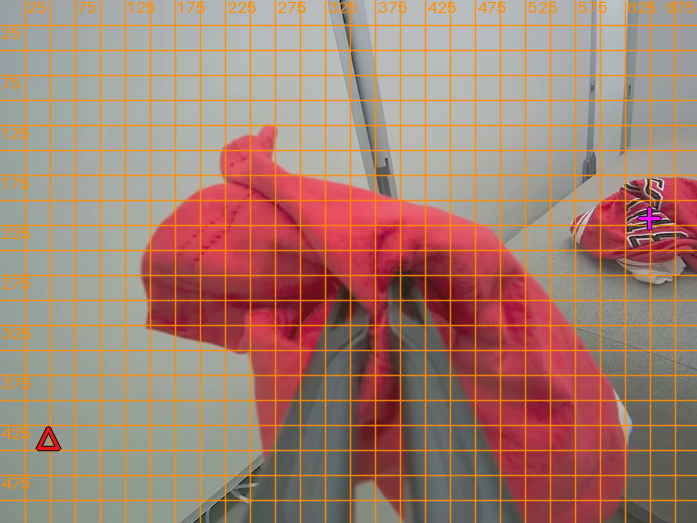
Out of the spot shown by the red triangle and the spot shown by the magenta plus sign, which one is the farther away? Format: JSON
{"answer": "spot shown by the red triangle"}
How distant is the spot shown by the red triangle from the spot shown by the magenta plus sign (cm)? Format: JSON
{"answer_cm": 80.6}
